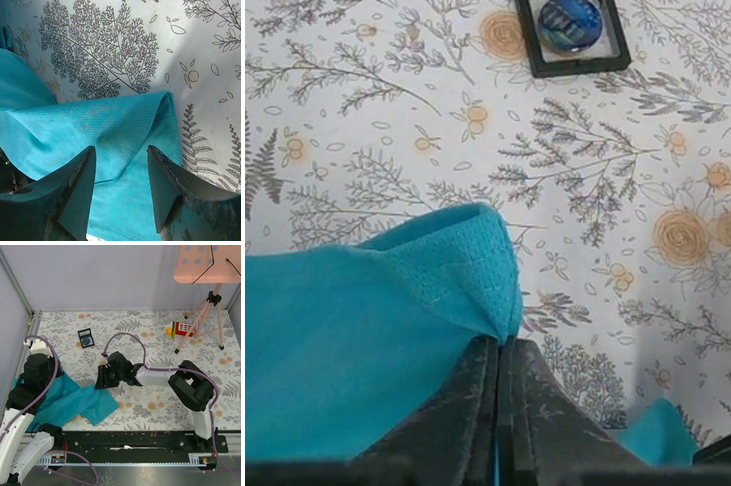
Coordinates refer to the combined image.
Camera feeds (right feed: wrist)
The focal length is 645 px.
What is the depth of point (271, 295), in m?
0.34
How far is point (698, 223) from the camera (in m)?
0.43
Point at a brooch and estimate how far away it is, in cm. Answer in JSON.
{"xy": [572, 14], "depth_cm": 43.7}
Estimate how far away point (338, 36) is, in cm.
41.9
